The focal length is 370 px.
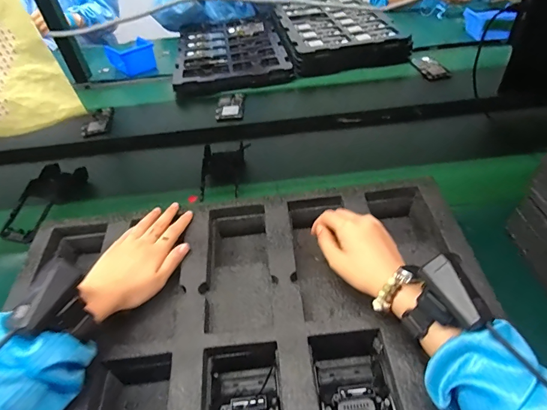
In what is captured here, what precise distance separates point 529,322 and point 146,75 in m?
1.09

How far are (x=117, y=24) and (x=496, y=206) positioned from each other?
1.53m

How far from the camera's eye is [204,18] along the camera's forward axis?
1352mm

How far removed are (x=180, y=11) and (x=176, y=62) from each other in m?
0.32

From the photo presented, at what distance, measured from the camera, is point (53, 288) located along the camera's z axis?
344 millimetres

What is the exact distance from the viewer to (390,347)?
0.39 metres

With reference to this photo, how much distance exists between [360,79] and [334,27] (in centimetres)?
23.6

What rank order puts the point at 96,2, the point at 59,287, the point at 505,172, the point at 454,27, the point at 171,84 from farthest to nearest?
the point at 96,2
the point at 454,27
the point at 171,84
the point at 505,172
the point at 59,287

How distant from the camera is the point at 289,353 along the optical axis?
1.291 feet

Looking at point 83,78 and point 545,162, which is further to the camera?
point 83,78

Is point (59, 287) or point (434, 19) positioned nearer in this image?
point (59, 287)

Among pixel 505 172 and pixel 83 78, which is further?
pixel 83 78

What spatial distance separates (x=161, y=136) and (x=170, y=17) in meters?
0.66

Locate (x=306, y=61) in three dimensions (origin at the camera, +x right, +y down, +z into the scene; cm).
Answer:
(9.1, -39.2, 99.9)

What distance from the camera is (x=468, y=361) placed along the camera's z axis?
315 mm

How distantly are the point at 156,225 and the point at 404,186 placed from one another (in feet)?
1.20

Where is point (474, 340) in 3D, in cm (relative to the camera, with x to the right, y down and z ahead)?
(17.4, 11.7, 31.4)

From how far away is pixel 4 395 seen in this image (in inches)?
12.26

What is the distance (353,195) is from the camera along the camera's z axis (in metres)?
0.54

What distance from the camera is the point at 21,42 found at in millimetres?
398

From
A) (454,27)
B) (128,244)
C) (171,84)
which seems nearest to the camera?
(128,244)

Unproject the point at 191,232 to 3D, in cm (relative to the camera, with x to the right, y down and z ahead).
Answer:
(-11.6, 3.9, 52.4)

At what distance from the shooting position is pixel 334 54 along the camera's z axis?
3.255 ft
